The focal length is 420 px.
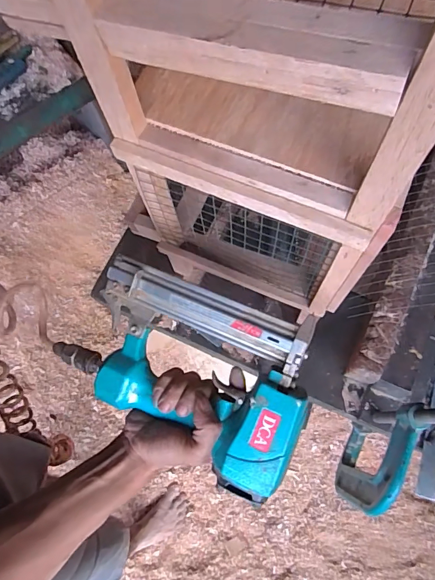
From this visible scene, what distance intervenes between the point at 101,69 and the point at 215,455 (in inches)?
12.44

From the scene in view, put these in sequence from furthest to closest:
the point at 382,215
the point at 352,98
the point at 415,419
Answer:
the point at 415,419 → the point at 382,215 → the point at 352,98

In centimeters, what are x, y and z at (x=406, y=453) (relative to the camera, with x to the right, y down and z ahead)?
(18.7, 16.1, 39.3)

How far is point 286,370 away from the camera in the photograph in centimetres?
36.4

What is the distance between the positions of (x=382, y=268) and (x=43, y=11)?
470 millimetres

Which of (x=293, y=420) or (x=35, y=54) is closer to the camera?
(x=293, y=420)

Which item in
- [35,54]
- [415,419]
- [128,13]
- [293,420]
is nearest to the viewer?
[128,13]

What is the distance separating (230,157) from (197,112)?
0.045 meters

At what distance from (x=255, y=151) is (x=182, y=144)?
5.7cm

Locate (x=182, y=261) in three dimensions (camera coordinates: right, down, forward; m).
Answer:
(-0.042, -0.034, 0.520)

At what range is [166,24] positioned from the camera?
22.2cm

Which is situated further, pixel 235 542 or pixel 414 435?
pixel 235 542

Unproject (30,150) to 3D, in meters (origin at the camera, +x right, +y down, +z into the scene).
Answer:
(-0.592, -0.441, 1.378)

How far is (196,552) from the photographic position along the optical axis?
1141mm

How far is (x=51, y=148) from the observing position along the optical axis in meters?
1.381

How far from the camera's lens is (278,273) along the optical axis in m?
0.499

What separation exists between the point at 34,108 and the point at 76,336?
24.98 inches

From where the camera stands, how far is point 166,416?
1.268 feet

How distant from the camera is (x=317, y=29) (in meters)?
0.204

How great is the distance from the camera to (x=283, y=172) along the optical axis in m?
0.310

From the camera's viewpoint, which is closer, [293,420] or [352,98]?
[352,98]

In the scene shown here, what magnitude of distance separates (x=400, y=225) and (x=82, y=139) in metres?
1.149

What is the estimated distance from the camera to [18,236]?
4.316 ft
